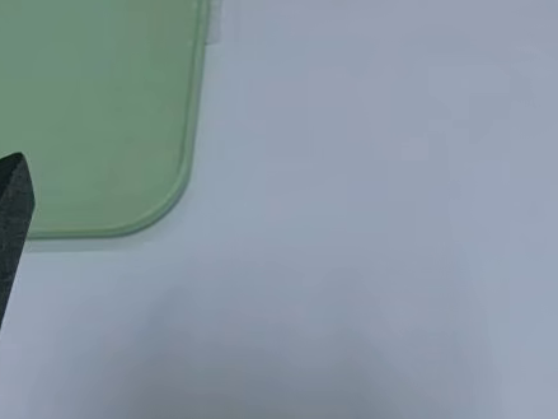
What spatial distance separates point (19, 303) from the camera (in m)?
0.358

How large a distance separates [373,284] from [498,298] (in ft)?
0.162

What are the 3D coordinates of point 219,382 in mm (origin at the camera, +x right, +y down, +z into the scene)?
(-24, 68, 326)

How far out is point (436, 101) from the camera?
36.9 cm

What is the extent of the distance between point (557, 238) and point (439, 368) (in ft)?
0.236

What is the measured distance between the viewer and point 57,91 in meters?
0.406

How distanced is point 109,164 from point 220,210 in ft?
0.195

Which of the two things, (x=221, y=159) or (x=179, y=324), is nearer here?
(x=179, y=324)

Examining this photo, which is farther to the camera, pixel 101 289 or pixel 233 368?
pixel 101 289

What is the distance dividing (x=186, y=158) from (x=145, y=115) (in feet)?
0.118

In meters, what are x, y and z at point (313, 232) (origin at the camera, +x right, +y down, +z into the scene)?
(0.014, 0.010, 0.349)

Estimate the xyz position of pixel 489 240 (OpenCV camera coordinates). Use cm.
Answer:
(8.5, 1.2, 33.5)

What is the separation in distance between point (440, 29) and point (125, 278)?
0.184 meters

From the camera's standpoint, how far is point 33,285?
360 millimetres

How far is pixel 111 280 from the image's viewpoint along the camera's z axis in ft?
1.165

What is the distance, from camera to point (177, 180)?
370 millimetres

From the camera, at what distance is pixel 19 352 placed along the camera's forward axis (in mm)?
347

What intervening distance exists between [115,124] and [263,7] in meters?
0.094

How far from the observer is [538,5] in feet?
1.259

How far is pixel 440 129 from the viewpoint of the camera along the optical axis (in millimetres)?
362
